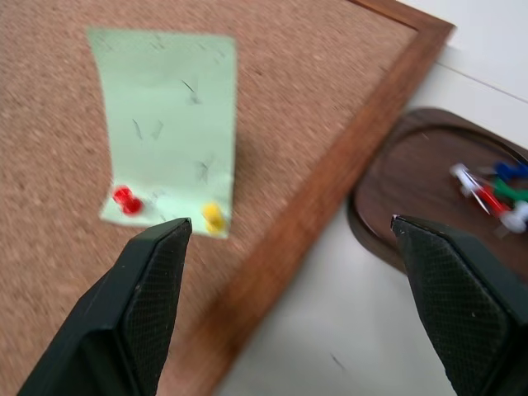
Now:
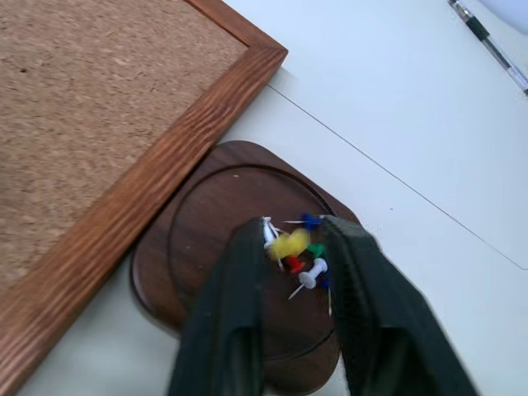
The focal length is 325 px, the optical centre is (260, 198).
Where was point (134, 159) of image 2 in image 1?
[342, 126]
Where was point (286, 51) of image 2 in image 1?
[455, 27]
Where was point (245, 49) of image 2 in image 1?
[415, 33]
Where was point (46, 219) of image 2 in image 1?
[292, 168]
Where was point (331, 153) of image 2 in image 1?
[513, 116]
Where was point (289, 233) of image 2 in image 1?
[486, 180]
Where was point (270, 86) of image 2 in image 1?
[437, 62]
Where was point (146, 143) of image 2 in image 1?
[349, 113]
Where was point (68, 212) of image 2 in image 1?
[305, 164]
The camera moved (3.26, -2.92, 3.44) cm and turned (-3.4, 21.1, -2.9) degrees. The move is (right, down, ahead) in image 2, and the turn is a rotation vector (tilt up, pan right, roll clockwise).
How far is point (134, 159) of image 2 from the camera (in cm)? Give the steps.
In image 1: (342, 126)
Lens distortion: small
With the camera's turn undone = (342, 126) rotated by (3.4, -21.1, 2.9) degrees = (225, 109)
Disparity in x = 225 - 134 = 91 px
Pixels from centre = 225 - 260 = -35 px
Depth = (focal length * move right - pixels from centre * move ahead) / disparity = (325 * 3.26 - (-35) * 3.44) / 91 = (1059.5 - (-120.4)) / 91 = 1179.9 / 91 = 13.0 cm
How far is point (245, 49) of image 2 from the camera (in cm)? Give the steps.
In image 1: (415, 33)
Lens distortion: small
With the camera's turn undone = (415, 33) rotated by (3.4, -21.1, 2.9) degrees = (295, 31)
Disparity in x = 295 - 245 = 50 px
Pixels from centre = 295 - 260 = 35 px
Depth = (focal length * move right - pixels from centre * move ahead) / disparity = (325 * 3.26 - 35 * 3.44) / 50 = (1059.5 - 120.4) / 50 = 939.1 / 50 = 18.8 cm
